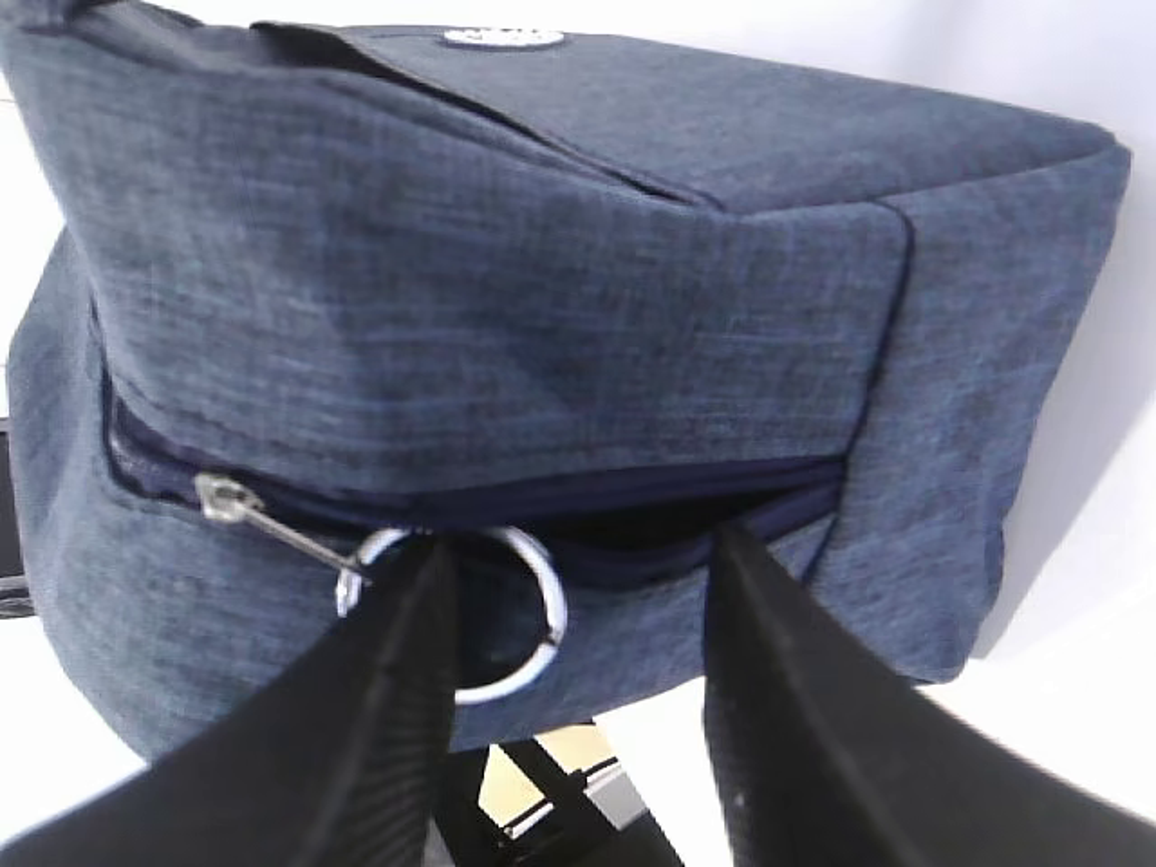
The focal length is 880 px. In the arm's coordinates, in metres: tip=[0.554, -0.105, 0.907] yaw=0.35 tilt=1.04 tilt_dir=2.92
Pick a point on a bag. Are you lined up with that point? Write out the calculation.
Bag: pixel (611, 297)
Spot straight below the gripper: (612, 582)
Gap right in the image ≈ 0.008 m
Gap up in the image ≈ 0.039 m
Image right, in the arm's axes = (cos(yaw), sin(yaw)) = (cos(0.35), sin(0.35)) = (0.939, 0.343)
Image up, in the arm's axes = (-sin(yaw), cos(yaw)) = (-0.343, 0.939)
Move = gap right × image right + gap up × image up = 0.008 × (0.939, 0.343) + 0.039 × (-0.343, 0.939) = (-0.006, 0.039) m
Goal = tip + move = (0.554, -0.105) + (-0.006, 0.039) = (0.548, -0.066) m
Distance to move = √((-0.006)² + 0.039²) = 0.039 m
Lined up (within 0.02 m)? 0.039 ≥ 0.02, so no
